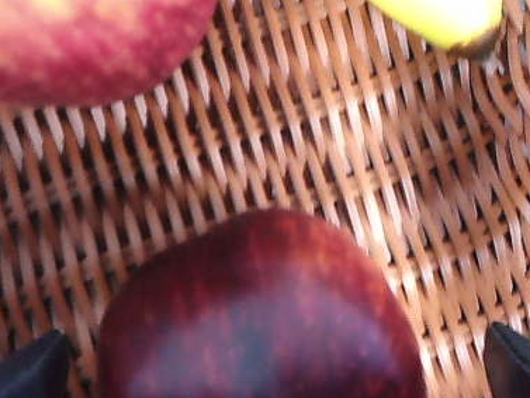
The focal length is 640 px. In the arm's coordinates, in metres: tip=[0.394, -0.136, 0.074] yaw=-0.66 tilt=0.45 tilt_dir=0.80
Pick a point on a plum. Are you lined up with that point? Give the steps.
Plum: pixel (262, 371)
Going straight down, the gripper lands at: (284, 344)
Offset right in the picture ≈ -0.005 m
Offset up in the picture ≈ 0.000 m
Picture right, in the arm's axes = (cos(yaw), sin(yaw)) = (cos(-0.66), sin(-0.66)) = (0.790, -0.613)
Picture up, in the arm's axes = (-sin(yaw), cos(yaw)) = (0.613, 0.790)
Move = offset right · picture right + offset up · picture up = -0.005 · (0.790, -0.613) + 0.000 · (0.613, 0.790) = (-0.004, 0.003) m
Target = tip + move = (0.394, -0.136) + (-0.004, 0.003) = (0.390, -0.133) m
Distance to move = √((-0.004)² + 0.003²) = 0.005 m
Lined up (within 0.02 m)? 0.005 < 0.02, so yes
